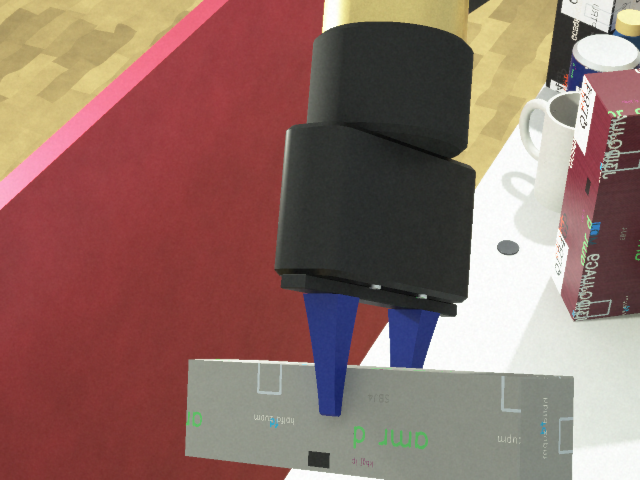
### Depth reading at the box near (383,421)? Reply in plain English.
It's roughly 53.4cm from the lens.

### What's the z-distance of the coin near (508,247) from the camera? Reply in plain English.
The camera is 123.0cm from the coin near (508,247).

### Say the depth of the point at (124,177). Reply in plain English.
The depth is 110.8cm.

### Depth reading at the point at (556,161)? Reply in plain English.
Approximately 123.9cm.

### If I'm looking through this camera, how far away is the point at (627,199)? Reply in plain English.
The point at (627,199) sits about 107.3cm away.

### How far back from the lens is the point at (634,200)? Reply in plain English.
Approximately 107.5cm.

